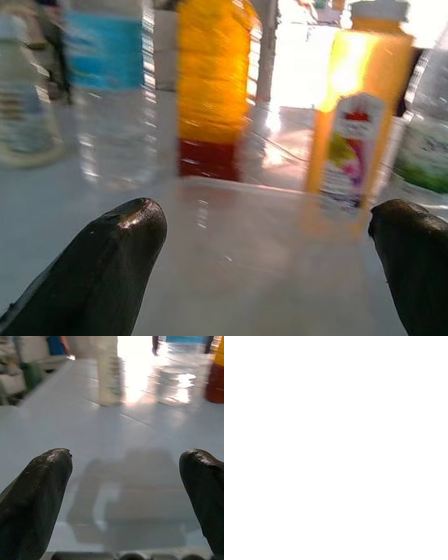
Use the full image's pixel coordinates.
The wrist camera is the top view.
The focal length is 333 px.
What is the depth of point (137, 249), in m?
0.08
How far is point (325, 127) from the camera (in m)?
0.25
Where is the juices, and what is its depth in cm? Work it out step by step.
Position in the image: (213, 89)
Edge pixels: (177, 90), (246, 90)
Size in the image = 246 − 177 = 69 px
Actual size ≈ 5.9 cm
Distance = focal length × actual size ÷ size in the image = 333 × 5.9 ÷ 69 = 28.5 cm
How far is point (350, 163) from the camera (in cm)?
23.9
